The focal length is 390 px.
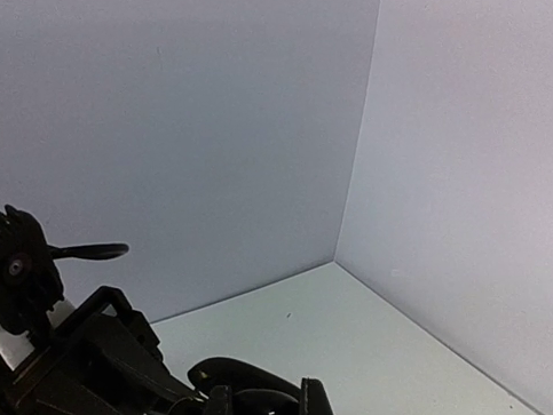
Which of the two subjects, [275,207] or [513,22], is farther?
[275,207]

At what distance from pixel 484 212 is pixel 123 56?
22.66 inches

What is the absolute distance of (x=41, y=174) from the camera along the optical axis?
0.43 meters

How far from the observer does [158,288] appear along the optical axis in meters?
0.62

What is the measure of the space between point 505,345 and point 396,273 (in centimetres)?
26.1

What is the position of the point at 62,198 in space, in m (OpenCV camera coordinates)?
(-0.278, -0.011, 0.460)

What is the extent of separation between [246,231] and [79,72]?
0.39m

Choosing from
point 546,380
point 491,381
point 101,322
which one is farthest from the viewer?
point 491,381

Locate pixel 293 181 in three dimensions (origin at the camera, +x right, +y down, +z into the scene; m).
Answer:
(0.031, -0.047, 0.700)

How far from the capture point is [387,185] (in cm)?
72.8

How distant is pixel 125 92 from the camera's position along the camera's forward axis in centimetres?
45.6

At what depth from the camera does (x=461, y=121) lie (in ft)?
1.89

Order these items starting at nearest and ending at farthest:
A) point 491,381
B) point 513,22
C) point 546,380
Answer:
point 513,22 < point 546,380 < point 491,381

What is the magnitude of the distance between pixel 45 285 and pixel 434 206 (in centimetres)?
63.2

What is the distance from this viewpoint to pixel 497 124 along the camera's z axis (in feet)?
1.73

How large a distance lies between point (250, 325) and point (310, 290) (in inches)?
6.38

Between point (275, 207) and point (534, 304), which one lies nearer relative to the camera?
point (534, 304)

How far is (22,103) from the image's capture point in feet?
1.25

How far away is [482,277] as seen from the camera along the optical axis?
1.958 ft

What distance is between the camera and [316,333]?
0.67 meters

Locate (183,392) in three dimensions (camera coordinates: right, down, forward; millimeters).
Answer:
(-40, 80, 155)

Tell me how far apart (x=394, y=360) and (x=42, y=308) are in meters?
0.60

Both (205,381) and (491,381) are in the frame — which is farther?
(491,381)
